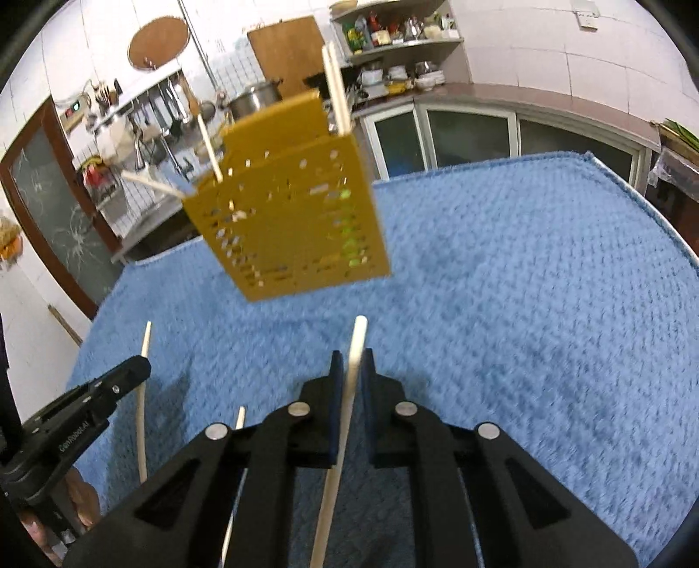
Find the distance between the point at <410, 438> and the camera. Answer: Its depth is about 7.0 centimetres.
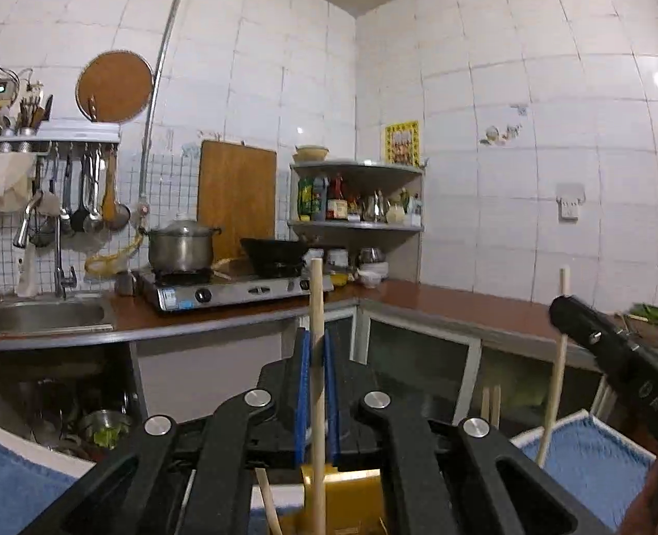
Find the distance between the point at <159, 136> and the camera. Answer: Its depth is about 119.3 centimetres.
